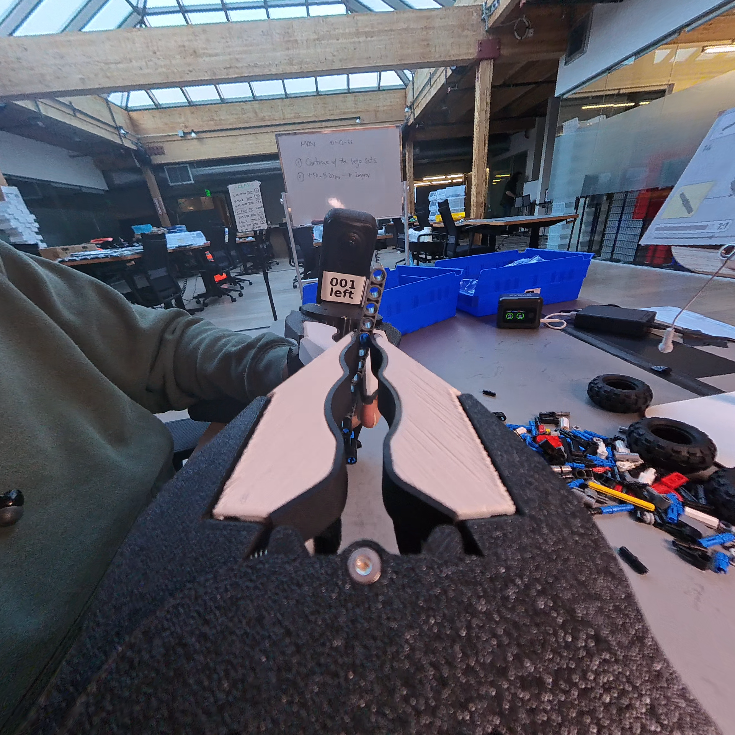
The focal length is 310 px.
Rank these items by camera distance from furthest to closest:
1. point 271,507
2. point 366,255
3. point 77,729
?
point 366,255
point 271,507
point 77,729

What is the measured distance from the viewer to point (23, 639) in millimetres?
166

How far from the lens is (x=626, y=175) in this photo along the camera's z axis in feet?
13.456

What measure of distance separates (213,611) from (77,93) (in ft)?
21.163

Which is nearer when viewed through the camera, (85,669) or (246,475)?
(85,669)

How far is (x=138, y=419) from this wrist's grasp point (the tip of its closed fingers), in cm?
29.8

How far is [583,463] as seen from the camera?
0.272m

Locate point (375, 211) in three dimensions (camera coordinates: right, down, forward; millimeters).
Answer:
(62, -1234, 2433)

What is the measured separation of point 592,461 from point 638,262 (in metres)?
5.461

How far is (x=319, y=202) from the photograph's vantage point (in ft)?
7.738

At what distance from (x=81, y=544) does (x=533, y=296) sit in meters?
0.665

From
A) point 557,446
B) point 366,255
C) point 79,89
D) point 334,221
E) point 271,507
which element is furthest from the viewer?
point 79,89

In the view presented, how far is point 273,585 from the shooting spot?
0.049m

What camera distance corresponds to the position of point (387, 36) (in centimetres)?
422.8

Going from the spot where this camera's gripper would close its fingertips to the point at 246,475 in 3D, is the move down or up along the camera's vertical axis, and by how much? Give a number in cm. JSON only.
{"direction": "down", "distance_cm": 3.9}

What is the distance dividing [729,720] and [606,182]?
6.026 meters

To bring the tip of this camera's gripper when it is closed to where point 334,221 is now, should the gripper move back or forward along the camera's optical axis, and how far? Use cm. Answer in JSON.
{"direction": "forward", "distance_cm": 9.5}

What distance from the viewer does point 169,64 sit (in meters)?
3.936

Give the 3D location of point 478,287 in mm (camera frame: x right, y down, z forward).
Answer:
(231, -166, 640)

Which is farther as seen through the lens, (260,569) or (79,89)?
(79,89)

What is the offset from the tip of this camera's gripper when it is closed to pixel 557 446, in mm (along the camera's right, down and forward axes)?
(180, 89, 138)

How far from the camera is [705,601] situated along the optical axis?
176mm

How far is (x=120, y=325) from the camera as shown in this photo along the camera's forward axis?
1.155 feet

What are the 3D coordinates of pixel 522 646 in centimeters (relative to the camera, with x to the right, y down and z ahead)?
(2.2, 3.9, 4.3)

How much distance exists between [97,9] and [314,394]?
7589 millimetres

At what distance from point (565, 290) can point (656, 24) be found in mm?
5168
